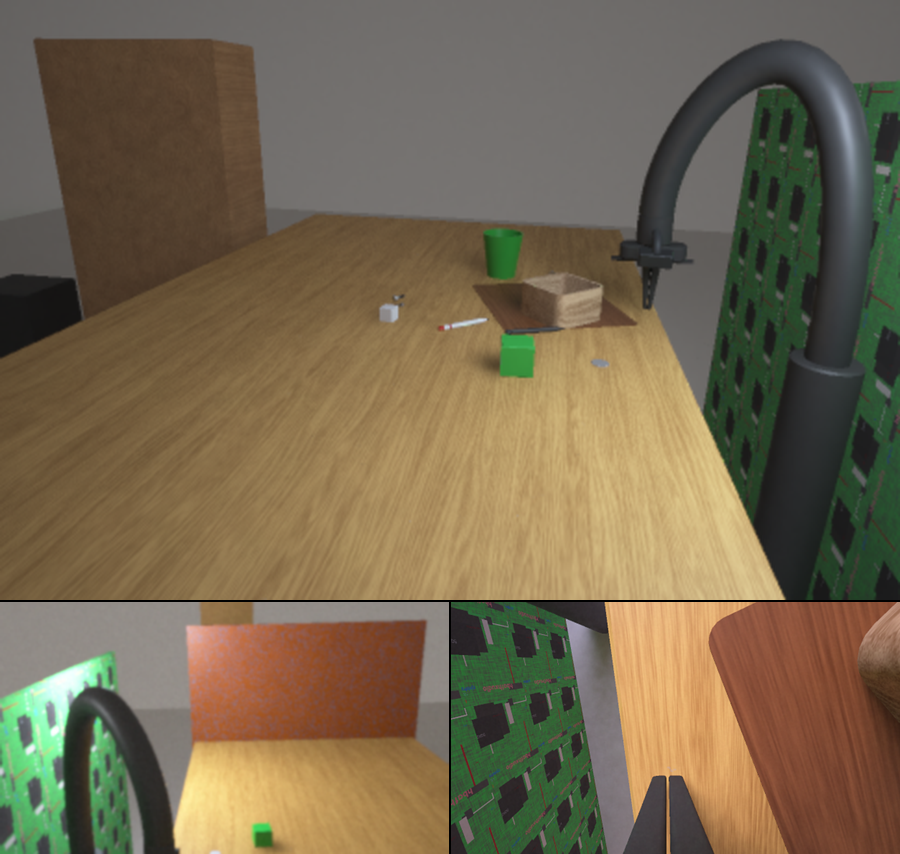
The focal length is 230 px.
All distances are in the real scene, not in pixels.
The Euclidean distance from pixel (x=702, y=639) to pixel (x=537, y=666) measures 58.7 cm.
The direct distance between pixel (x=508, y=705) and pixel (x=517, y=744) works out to 8.0 cm.
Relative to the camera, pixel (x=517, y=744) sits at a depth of 46.9 cm.
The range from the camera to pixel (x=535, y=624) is 55.7 cm.
